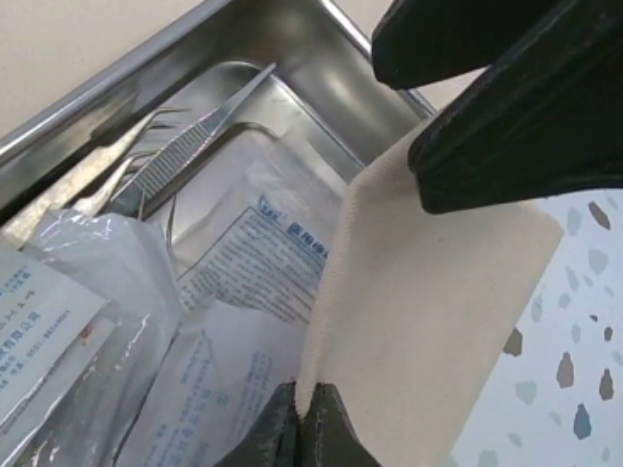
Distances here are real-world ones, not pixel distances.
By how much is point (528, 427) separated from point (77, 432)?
20.2cm

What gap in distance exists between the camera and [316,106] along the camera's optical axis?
30.5cm

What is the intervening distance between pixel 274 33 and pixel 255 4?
2.2cm

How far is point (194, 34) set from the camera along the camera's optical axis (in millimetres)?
246

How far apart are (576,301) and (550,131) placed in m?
0.275

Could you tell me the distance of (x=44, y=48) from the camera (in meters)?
0.251

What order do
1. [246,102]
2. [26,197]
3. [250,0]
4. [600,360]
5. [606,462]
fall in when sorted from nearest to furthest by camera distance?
[26,197]
[250,0]
[246,102]
[606,462]
[600,360]

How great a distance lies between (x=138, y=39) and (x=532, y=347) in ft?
0.741

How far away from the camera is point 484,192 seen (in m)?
0.110

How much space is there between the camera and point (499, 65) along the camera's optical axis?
3.80 inches

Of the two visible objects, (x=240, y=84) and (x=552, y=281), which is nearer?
(x=240, y=84)

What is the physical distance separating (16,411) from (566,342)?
261mm

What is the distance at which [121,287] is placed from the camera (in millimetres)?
206

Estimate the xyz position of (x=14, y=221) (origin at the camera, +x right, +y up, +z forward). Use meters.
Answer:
(-0.096, 0.004, 0.219)

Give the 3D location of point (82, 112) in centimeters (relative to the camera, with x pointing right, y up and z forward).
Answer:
(-7.1, 3.7, 21.1)

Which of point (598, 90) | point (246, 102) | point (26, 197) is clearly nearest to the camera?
point (598, 90)

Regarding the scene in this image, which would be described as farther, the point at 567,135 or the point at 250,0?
the point at 250,0

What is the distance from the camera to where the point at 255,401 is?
0.207 meters

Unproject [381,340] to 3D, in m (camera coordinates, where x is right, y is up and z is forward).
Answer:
(0.017, -0.026, 0.157)

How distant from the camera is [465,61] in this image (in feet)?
0.415

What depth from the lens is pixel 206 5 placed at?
241 mm

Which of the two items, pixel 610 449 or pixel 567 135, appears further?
pixel 610 449

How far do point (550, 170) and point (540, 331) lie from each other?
23.8 cm
